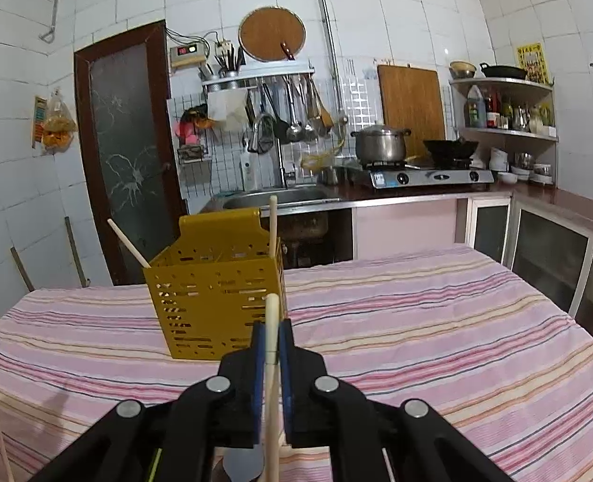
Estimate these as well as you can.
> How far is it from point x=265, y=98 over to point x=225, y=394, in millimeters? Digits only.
1564
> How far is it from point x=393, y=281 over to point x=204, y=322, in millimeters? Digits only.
303
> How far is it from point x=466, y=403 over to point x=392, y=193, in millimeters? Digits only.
1013
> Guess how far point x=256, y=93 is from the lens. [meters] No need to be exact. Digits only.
1.39
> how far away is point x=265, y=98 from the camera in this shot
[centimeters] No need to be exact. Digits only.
141
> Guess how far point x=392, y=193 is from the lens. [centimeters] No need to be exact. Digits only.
114
